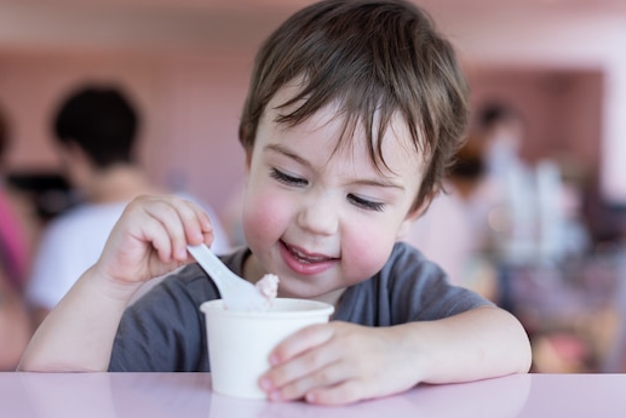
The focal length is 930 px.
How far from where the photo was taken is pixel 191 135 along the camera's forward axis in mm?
7614

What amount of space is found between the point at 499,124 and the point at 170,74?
3170 mm

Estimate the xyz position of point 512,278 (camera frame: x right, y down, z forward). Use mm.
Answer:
(793, 274, 3673)

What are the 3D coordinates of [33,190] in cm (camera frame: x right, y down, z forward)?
(-214, -14, 710)

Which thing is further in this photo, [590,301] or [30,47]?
[30,47]

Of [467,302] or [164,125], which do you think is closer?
[467,302]

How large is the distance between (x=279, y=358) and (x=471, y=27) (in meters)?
6.49

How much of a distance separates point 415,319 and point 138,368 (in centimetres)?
31

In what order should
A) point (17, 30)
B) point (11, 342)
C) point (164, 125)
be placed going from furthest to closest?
point (164, 125)
point (17, 30)
point (11, 342)

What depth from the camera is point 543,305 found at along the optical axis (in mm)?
3482

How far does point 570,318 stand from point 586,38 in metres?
4.22

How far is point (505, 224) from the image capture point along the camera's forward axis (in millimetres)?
4148

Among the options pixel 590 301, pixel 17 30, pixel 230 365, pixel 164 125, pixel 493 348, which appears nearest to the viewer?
pixel 230 365

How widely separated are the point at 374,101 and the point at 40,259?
1.73 metres

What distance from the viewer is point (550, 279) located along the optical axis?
368cm

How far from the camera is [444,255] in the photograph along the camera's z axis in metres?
2.65

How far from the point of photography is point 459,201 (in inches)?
165

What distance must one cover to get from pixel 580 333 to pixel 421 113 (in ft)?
8.63

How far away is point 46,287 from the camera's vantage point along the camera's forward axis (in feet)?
8.02

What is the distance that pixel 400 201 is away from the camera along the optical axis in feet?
3.35

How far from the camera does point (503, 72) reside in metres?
8.09

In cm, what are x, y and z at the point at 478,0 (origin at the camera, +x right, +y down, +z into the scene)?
(113, -141, 629)

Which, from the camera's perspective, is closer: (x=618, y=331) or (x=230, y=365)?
(x=230, y=365)
